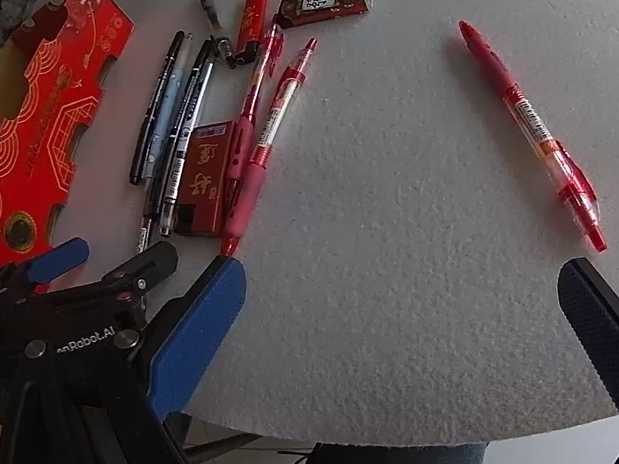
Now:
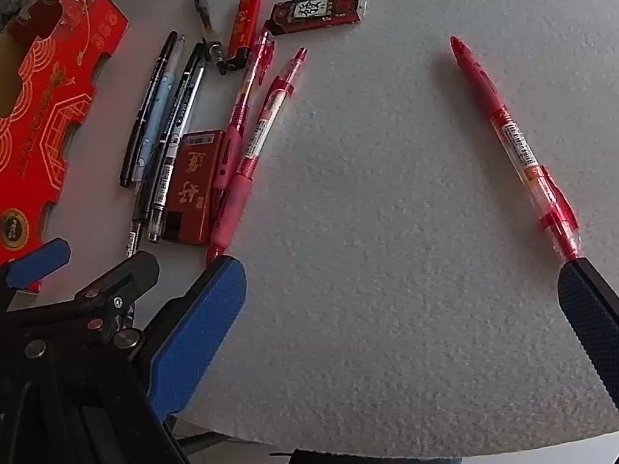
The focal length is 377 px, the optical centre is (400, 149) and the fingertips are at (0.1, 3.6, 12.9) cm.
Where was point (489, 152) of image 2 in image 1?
[503, 129]
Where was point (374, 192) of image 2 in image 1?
[390, 174]
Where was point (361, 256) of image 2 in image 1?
[379, 238]
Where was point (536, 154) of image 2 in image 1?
[550, 129]
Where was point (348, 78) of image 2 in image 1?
[359, 65]
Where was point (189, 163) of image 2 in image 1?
[200, 156]
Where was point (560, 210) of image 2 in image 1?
[578, 183]
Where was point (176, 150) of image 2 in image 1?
[187, 144]
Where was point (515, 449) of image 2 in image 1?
[545, 429]
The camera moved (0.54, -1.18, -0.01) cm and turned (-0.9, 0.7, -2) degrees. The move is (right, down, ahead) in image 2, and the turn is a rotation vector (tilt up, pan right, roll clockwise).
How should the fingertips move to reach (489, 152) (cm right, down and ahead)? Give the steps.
Match in image 1: (503, 129)
Lens distortion: small
Without the rotation = (503, 129) rotated by (0.9, -0.7, 2) degrees = (499, 127)
Shift in y = 127 - 152 = -25 px
Pixels from centre = 127 - 149 = -22 px
Depth = (focal length * move down - pixels from centre * move ahead) / shift = (377 * (-1.18) - (-22) * (-0.01)) / (-25) = (-444.86 - 0.22) / (-25) = -445.08 / (-25) = 17.8 cm
Right of the camera = (x - centre x) * depth / focal length = (489 - 400) * 17.8 / 377 = 4.2 cm
Down from the camera = (y - centre y) * depth / focal length = (152 - 149) * 17.8 / 377 = 0.1 cm
From the fingertips = (right, down, depth) - fingertips = (4.2, 0.1, 17.8) - (0.1, 3.6, 12.9) = (4.1, -3.5, 4.9) cm
Between the fingers? no
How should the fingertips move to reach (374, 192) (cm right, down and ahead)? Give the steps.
Match in image 1: (390, 174)
Lens distortion: small
Without the rotation = (390, 174) rotated by (0.9, -0.7, 2) degrees = (385, 168)
Shift in y = 168 - 192 = -24 px
Pixels from centre = 168 - 149 = 19 px
Depth = (focal length * move down - pixels from centre * move ahead) / shift = (377 * (-1.18) - 19 * (-0.01)) / (-24) = (-444.86 - (-0.19)) / (-24) = -444.67 / (-24) = 18.5 cm
Right of the camera = (x - centre x) * depth / focal length = (374 - 400) * 18.5 / 377 = -1.3 cm
Down from the camera = (y - centre y) * depth / focal length = (192 - 149) * 18.5 / 377 = 2.1 cm
From the fingertips = (right, down, depth) - fingertips = (-1.3, 2.1, 18.5) - (0.1, 3.6, 12.9) = (-1.4, -1.5, 5.6) cm
Between the fingers? no
